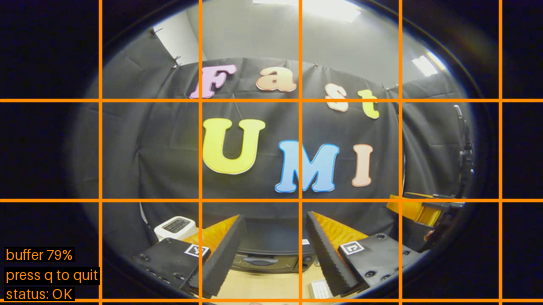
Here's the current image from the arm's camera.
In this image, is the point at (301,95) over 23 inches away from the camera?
Yes.
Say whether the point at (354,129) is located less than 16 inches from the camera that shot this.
No.
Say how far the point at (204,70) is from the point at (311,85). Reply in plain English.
Straight-line distance, the point at (204,70) to the point at (311,85): 31 inches.
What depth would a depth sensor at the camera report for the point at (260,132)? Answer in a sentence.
The point at (260,132) lies at roughly 30 inches from the camera.
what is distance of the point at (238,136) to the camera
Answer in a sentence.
The camera is separated from the point at (238,136) by 29 inches.
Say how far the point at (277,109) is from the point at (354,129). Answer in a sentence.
The point at (277,109) and the point at (354,129) sit about 22 inches from each other.
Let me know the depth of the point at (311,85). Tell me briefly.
The point at (311,85) is at a depth of 31 inches.
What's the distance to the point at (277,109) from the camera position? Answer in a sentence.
From the lens, the point at (277,109) is about 30 inches away.
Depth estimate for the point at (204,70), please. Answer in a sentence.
In this image, the depth of the point at (204,70) is roughly 29 inches.
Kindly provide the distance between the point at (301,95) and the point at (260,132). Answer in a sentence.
The actual distance between the point at (301,95) and the point at (260,132) is close to 15 inches.
